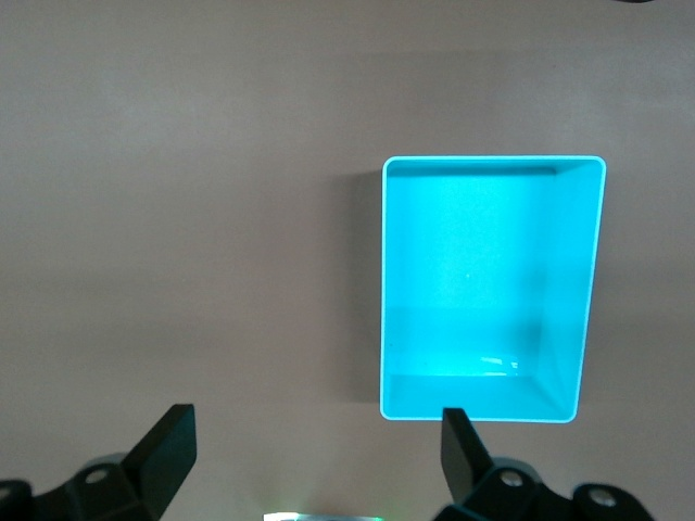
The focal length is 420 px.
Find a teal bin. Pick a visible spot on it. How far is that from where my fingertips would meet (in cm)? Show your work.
Where the fingertips would meet: pixel (322, 415), depth ≈ 16.4 cm
Teal bin: pixel (491, 162), depth ≈ 45.9 cm
Ahead = object depth − fingertip depth = 45.9 − 16.4 = 29.5 cm
Right of the fingertips ≈ 16.5 cm
Down from the fingertips ≈ -16.9 cm
Straight-line distance = √(ahead² + right² + down²) = √(29.5² + 16.5² + (-16.9)²) = 37.8 cm
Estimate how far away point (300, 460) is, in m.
0.63
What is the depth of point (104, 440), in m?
0.64
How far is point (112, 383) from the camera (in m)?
0.62
